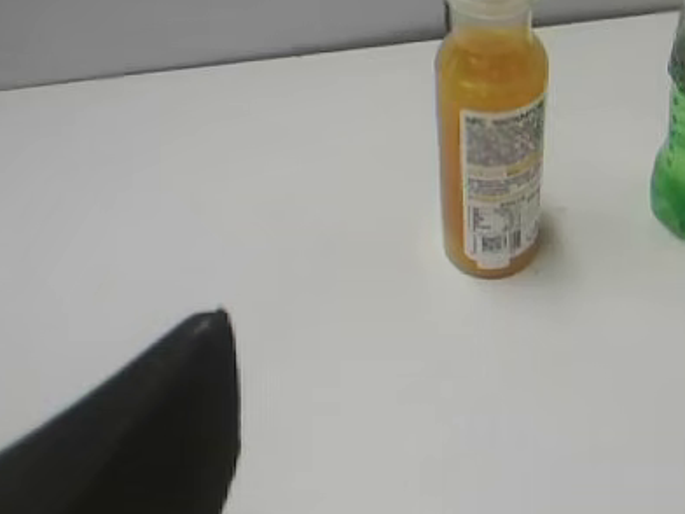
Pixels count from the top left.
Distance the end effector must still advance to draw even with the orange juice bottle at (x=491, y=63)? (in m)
roughly 0.241 meters
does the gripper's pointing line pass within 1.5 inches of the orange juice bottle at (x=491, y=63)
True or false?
true
